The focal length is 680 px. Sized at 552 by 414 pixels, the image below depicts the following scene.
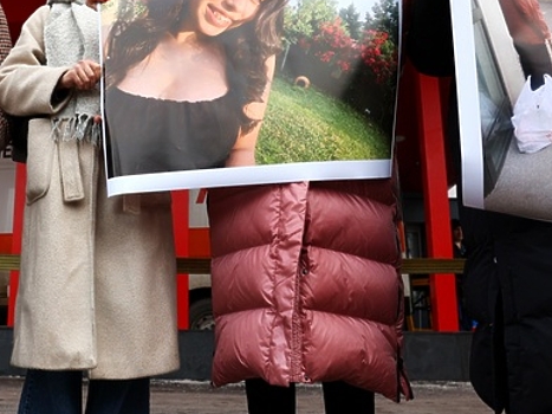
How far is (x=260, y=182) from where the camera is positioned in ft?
5.23

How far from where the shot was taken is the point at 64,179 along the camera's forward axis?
1635 mm

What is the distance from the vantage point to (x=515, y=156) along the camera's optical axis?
1.42m

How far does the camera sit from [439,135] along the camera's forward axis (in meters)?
7.49

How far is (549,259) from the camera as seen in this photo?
147 cm

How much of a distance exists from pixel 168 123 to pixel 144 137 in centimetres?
7

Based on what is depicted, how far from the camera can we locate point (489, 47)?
147 cm

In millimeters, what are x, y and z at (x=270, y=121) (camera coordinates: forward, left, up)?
(1635, 21, 204)

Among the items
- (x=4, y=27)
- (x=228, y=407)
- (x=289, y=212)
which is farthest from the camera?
(x=228, y=407)

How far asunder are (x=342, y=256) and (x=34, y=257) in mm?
738

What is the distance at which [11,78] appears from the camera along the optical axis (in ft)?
5.59

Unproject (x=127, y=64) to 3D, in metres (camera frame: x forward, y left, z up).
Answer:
(1.67, 0.38, 0.36)

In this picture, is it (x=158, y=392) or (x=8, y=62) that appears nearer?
(x=8, y=62)

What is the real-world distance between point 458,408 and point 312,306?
11.3 ft

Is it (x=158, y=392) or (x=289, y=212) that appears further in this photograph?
(x=158, y=392)

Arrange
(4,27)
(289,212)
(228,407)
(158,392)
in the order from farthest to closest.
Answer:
(158,392)
(228,407)
(4,27)
(289,212)

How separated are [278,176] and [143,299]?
1.47ft

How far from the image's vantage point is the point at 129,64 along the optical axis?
1.67m

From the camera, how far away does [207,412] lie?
4187 millimetres

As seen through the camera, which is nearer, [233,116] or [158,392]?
[233,116]

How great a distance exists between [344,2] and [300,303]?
28.7 inches

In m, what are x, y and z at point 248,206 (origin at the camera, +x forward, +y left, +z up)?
(1.63, 0.07, 0.00)

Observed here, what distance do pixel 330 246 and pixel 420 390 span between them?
4449 millimetres
